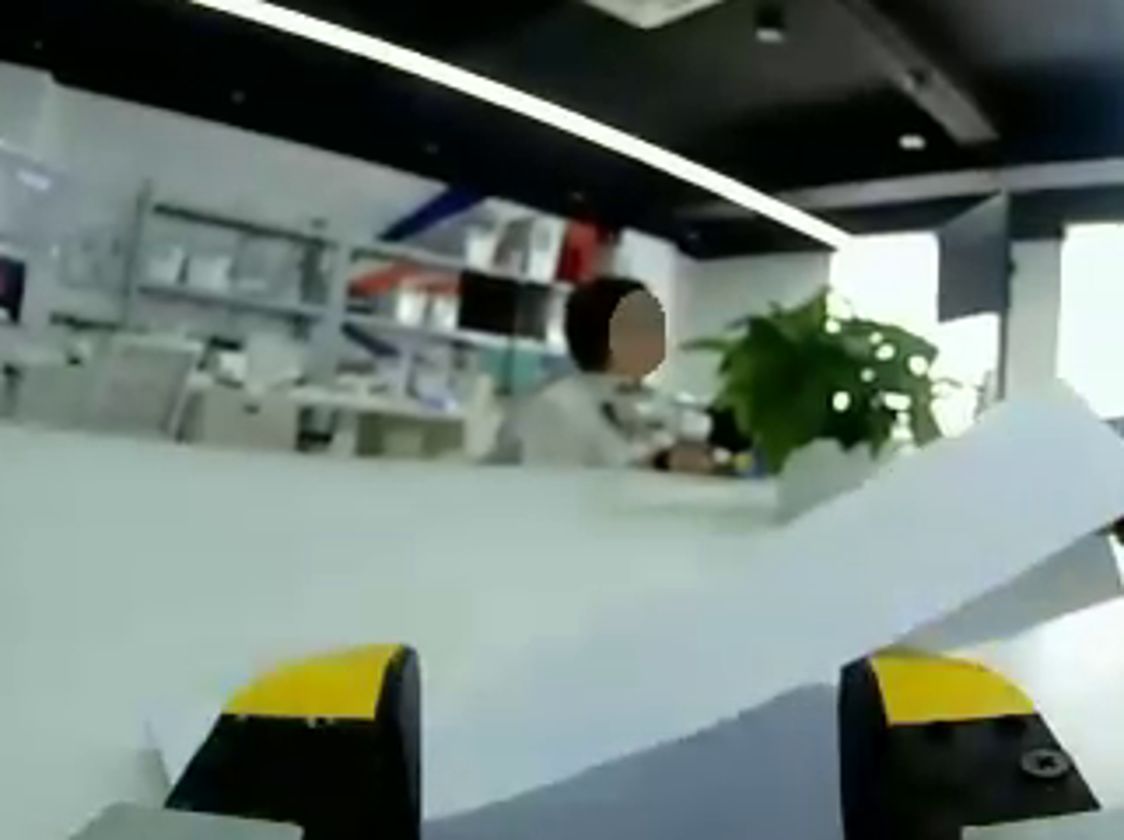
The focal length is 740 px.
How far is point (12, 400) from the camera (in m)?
1.984
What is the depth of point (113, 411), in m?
1.697
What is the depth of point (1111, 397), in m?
4.687
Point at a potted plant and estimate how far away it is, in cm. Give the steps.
Position in the image: (821, 390)
Opposite edges: (745, 429), (914, 337)
Size in the image = sqrt((914 - 745)^2 + (429 - 337)^2) = 192 px
Actual size: about 25.2 cm
Depth = focal length * actual size / size in the image = 740 * 25.2 / 192 = 97.1 cm
